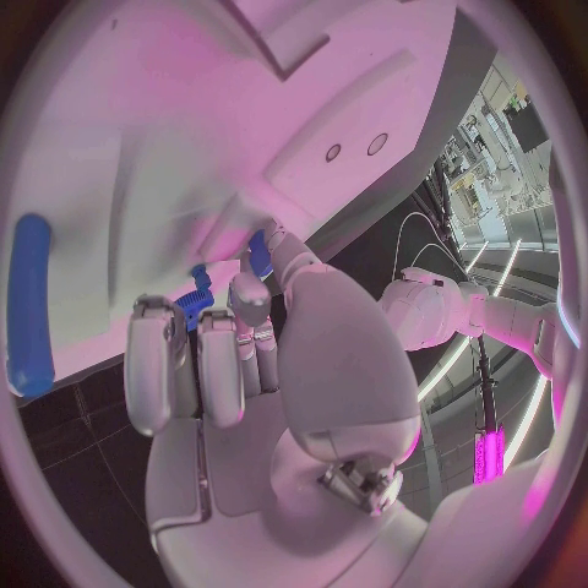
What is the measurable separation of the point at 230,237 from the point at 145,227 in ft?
0.201

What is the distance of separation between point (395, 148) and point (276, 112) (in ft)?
0.479

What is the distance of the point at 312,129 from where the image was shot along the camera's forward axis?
0.072 meters

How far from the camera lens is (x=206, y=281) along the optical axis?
0.129m

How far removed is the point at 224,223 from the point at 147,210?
0.165 ft

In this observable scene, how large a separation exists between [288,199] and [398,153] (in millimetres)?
149

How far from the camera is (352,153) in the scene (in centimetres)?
10.3

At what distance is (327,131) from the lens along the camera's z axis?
0.075m

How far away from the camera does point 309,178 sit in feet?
0.346

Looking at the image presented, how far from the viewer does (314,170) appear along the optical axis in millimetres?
101

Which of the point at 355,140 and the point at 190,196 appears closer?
the point at 190,196

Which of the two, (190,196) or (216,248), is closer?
(190,196)

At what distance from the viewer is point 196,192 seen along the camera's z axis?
7.0 centimetres

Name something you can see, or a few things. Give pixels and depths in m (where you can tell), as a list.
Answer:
- blue cylinder (30,312)
- board (184,147): 0.048 m

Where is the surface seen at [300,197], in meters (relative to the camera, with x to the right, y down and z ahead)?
(0.010, -0.061, 0.122)

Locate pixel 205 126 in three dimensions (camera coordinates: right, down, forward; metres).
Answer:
(-0.032, -0.052, 0.047)

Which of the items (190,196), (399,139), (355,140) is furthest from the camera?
(399,139)

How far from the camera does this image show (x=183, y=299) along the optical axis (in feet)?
0.483
